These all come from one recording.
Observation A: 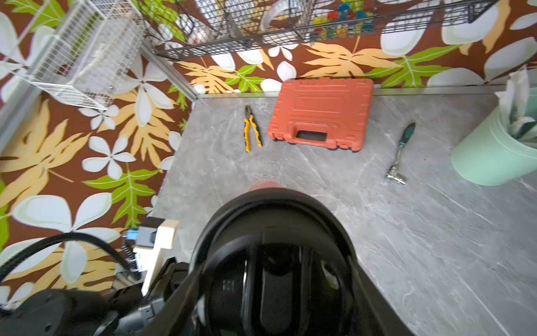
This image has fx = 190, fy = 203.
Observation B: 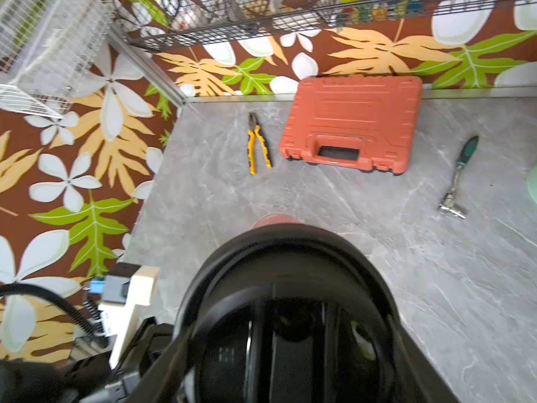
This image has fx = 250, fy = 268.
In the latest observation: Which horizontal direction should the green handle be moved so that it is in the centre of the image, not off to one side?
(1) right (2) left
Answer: (2)
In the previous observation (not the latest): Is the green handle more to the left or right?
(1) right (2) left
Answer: (1)
